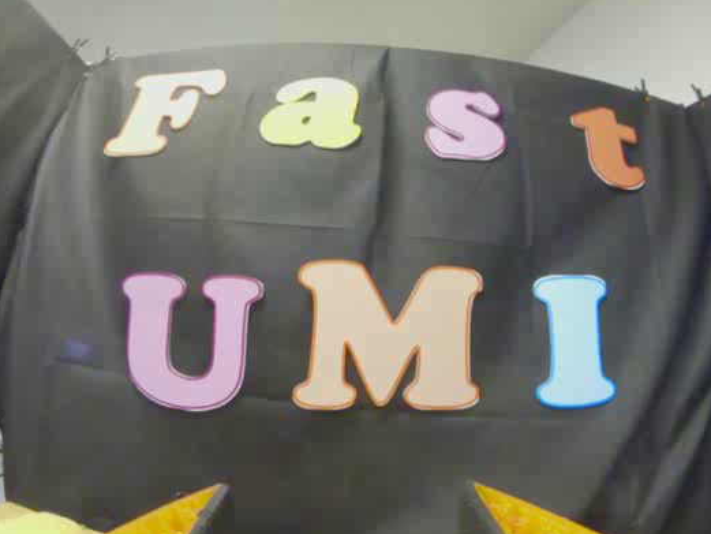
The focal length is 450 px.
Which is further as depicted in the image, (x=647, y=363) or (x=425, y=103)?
(x=425, y=103)

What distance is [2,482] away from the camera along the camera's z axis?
2.335ft

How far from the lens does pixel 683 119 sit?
41.91 inches

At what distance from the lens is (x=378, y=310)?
900mm

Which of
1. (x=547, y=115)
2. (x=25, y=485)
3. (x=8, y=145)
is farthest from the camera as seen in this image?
(x=547, y=115)

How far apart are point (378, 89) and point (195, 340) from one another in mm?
855

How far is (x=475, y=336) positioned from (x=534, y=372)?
150mm

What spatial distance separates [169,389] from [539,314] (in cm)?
79.4

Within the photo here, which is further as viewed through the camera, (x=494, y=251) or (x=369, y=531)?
(x=494, y=251)

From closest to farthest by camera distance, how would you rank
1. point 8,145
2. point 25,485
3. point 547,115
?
point 25,485, point 8,145, point 547,115

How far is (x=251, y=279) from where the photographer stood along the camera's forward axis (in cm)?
92.5

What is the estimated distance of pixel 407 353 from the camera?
0.87 m

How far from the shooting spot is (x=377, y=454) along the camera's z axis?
796 millimetres

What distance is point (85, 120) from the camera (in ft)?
3.52

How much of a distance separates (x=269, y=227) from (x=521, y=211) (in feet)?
1.87

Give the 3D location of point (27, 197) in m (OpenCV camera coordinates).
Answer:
(-0.870, -0.245, 0.957)

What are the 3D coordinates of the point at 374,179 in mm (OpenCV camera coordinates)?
(43, -230, 1008)

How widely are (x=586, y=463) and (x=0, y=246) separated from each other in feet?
4.82

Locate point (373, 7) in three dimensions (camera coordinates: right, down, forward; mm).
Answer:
(103, -1796, 2259)

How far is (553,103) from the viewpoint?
1.10 meters

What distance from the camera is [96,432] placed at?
2.577 feet

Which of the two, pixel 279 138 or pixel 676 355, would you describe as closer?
pixel 676 355

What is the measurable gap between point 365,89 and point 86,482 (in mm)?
1290
